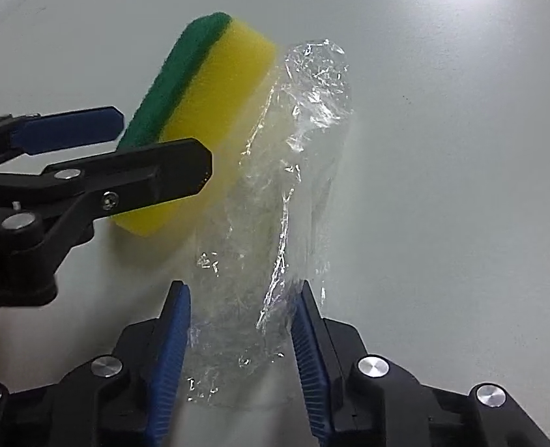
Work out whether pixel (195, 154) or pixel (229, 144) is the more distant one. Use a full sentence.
Of pixel (195, 154) and pixel (229, 144), the one farther from the camera is pixel (229, 144).
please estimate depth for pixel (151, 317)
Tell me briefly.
Pixel (151, 317) sits 15.6 centimetres from the camera.
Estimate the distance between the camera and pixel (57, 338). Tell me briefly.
By my estimate, pixel (57, 338) is 16.1 centimetres from the camera.
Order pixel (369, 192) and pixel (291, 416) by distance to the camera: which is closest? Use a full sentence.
Looking at pixel (369, 192) and pixel (291, 416), the camera sits closer to pixel (291, 416).
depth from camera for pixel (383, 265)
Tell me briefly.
Pixel (383, 265) has a depth from the camera of 14.4 centimetres.
